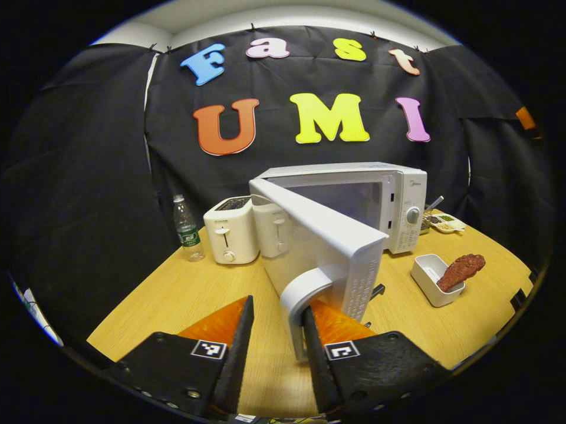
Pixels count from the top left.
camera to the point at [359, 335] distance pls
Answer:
It's about 76 mm away.
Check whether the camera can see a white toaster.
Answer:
Yes.
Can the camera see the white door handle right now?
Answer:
Yes.
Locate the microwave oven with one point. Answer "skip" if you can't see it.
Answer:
[378, 194]
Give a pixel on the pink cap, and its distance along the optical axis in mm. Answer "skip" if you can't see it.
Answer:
skip
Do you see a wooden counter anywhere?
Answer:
Yes.
